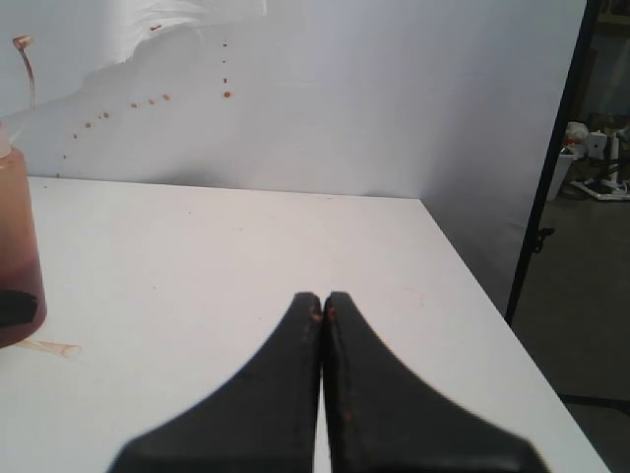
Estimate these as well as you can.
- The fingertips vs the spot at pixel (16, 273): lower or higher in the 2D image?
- lower
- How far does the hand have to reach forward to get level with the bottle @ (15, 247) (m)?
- 0.190 meters
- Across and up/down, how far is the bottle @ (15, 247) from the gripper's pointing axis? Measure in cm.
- 19.2 centimeters left, 5.5 centimeters down
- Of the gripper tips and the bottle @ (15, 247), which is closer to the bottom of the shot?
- the gripper tips
